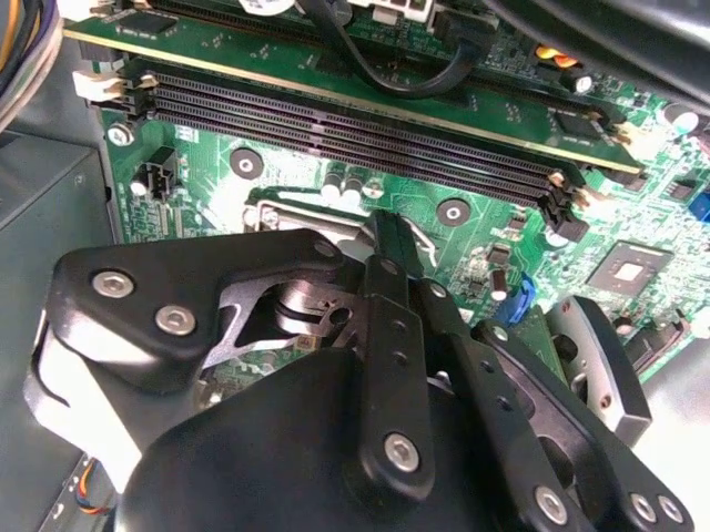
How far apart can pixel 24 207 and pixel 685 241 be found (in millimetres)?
219

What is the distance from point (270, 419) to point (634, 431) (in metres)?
0.103

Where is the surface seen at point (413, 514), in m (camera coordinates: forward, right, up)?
(0.062, 0.008, -0.036)

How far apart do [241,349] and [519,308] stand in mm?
107

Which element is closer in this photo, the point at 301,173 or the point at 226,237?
the point at 226,237

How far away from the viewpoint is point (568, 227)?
0.130m

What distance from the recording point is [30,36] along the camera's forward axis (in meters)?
0.121

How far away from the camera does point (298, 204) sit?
16.1cm

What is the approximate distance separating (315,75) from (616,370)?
0.113 m

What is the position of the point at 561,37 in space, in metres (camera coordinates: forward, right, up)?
(0.065, 0.031, 0.034)

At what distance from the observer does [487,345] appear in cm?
11.3

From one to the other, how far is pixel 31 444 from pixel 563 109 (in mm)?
214

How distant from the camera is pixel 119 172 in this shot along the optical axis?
0.523ft

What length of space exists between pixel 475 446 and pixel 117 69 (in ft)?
0.474

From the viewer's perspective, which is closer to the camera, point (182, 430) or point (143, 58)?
point (182, 430)

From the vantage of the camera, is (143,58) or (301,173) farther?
(301,173)

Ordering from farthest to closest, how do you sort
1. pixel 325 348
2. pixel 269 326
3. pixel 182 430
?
pixel 269 326 → pixel 325 348 → pixel 182 430

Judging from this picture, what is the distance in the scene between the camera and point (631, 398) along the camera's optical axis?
0.117 m

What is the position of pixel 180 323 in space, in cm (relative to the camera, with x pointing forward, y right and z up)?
(7.1, -2.8, -1.0)

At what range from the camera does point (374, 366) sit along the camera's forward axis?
7.7 cm

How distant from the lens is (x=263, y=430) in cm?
6.6

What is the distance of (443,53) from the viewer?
0.122 metres

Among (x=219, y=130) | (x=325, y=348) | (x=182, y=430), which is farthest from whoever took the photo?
(x=219, y=130)
